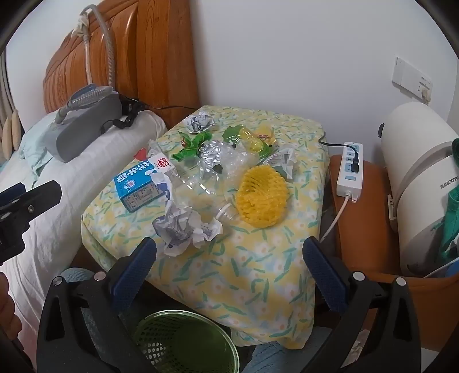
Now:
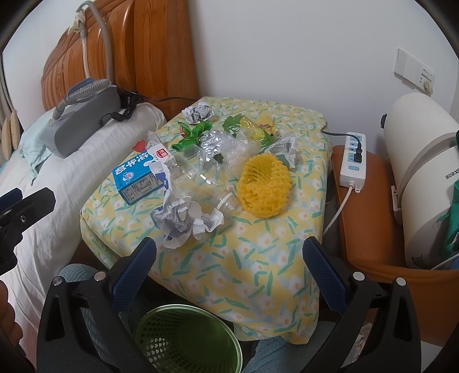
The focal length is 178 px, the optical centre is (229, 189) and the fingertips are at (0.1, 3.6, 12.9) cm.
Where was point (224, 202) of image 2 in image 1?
[223, 212]
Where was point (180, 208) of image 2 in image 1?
[181, 218]
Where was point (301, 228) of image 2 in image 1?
[297, 238]
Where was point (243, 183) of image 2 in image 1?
[242, 193]
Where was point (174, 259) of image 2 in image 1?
[174, 266]
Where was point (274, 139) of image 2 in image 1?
[273, 150]
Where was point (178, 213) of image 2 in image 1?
[178, 222]
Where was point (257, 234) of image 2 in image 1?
[254, 243]
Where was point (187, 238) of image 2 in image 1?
[187, 246]
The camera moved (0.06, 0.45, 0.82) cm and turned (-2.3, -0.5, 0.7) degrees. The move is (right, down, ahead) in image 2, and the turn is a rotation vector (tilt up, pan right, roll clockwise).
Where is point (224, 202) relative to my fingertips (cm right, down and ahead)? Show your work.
Match in image 1: (223, 212)
Lens distortion: small
Without the rotation = (223, 212) rotated by (2.3, 0.5, -0.7) degrees = (225, 205)
Disparity in y = 205 - 202 = 3 px, too small to triangulate
Estimated depth ≈ 22.3 cm
Right of the camera = (x - centre x) * depth / focal length = (224 - 229) * 22.3 / 178 = -0.6 cm
Down from the camera = (y - centre y) * depth / focal length = (202 - 189) * 22.3 / 178 = 1.6 cm
Offset = (right, down, depth) - fingertips = (-0.6, 1.6, 22.3) - (0.1, 3.6, 12.9) = (-0.7, -2.0, 9.4) cm
Between the fingers? no
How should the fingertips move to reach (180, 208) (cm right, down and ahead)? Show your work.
Match in image 1: (181, 218)
Lens distortion: small
Without the rotation = (181, 218) rotated by (2.3, 0.5, -0.7) degrees = (183, 211)
Disparity in x = 183 - 180 = 3 px, too small to triangulate
Estimated depth ≈ 18.0 cm
Right of the camera ≈ -5.1 cm
Down from the camera ≈ 2.0 cm
Offset = (right, down, depth) - fingertips = (-5.1, 2.0, 18.0) - (0.1, 3.6, 12.9) = (-5.2, -1.6, 5.1) cm
Between the fingers? no
